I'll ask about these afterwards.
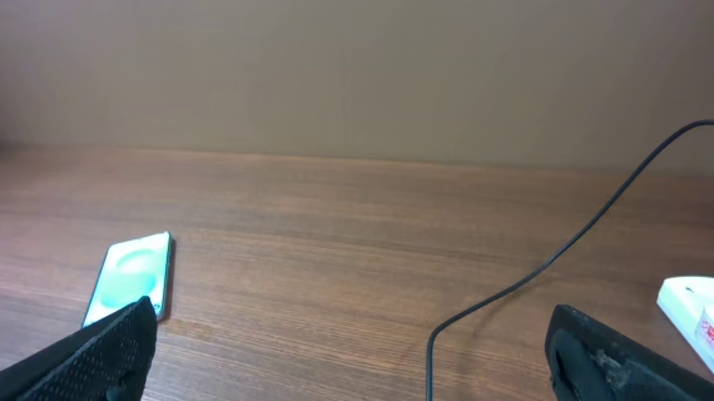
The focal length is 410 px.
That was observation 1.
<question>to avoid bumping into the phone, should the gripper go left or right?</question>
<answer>Right</answer>
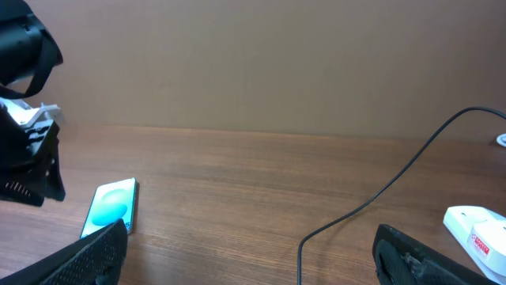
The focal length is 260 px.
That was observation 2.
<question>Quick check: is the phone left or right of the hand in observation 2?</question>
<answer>Left</answer>
